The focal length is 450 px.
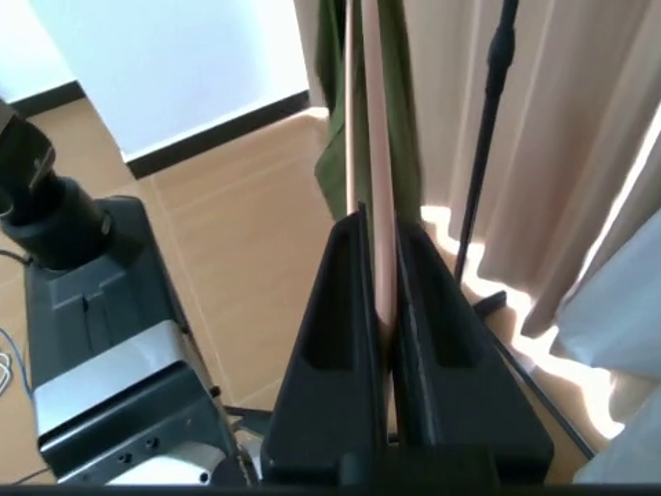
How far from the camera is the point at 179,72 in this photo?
66.67 inches

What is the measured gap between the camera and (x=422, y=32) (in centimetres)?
90.1

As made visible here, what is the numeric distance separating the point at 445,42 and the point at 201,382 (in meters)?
0.816

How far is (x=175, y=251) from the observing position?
158.7 centimetres

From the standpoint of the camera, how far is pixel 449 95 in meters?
1.006

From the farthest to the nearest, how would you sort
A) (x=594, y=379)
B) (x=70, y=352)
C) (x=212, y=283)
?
(x=212, y=283)
(x=594, y=379)
(x=70, y=352)

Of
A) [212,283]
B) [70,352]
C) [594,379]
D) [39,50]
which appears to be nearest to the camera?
[70,352]

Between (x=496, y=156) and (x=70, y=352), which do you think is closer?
(x=70, y=352)

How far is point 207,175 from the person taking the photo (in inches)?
70.62

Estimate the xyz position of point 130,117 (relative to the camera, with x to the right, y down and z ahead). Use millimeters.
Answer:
(-771, -503, 1741)

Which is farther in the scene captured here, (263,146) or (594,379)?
(263,146)

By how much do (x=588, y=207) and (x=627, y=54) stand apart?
0.786 feet

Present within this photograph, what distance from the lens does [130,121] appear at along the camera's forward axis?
1754 millimetres

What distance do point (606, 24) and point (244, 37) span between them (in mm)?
1416

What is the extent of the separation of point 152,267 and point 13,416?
1.156m

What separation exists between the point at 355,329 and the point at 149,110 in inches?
74.11

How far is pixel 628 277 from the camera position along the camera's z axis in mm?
560

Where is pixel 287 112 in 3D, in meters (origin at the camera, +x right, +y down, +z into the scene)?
(-0.182, -0.581, 1.919)

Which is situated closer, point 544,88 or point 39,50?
point 544,88

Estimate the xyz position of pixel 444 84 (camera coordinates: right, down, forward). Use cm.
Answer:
(25.5, -36.4, 98.7)

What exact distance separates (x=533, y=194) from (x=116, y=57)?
1.454 metres

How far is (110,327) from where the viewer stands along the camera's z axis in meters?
0.447

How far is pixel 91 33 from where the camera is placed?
1.492 meters
